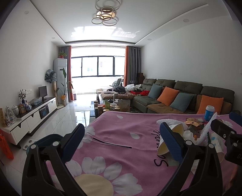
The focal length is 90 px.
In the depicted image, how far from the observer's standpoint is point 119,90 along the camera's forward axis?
3004mm

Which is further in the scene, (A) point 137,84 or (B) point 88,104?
(A) point 137,84

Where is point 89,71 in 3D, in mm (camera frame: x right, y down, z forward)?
(-1807, -1421, 4737)

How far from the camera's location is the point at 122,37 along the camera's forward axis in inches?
112.36

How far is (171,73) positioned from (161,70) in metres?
0.47

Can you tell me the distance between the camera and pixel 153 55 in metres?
2.93

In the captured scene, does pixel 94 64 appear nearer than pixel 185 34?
No

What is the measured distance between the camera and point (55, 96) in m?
2.50

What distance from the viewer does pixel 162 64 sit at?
2.48 metres

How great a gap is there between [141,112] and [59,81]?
2.85 m

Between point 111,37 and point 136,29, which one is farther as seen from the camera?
point 111,37

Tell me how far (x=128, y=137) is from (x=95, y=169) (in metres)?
0.15

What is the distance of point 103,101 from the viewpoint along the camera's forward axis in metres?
1.81

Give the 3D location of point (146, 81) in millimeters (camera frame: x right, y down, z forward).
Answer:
(812, -514, 3010)

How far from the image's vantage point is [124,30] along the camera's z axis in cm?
230.7

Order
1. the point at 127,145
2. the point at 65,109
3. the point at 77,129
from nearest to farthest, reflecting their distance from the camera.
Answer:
the point at 77,129
the point at 127,145
the point at 65,109

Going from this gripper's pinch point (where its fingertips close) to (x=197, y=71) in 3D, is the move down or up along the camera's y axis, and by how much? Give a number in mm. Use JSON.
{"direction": "up", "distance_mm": 553}

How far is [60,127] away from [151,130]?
1.84 meters

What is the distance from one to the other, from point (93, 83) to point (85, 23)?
3410mm

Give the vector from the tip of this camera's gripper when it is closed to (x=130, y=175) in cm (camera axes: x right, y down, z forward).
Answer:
(1.7, 12.5, 0.9)

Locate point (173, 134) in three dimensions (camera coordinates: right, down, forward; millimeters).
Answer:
(51, 38, 78)

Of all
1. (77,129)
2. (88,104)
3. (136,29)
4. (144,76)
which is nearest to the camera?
(77,129)

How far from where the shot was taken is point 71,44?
2835 mm

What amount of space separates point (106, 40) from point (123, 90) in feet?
6.81

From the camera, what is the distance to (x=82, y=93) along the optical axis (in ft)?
14.79

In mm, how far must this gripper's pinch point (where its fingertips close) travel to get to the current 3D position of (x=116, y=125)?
242

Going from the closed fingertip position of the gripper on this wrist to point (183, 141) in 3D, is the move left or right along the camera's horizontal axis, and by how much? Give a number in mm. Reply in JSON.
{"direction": "right", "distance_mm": 56}
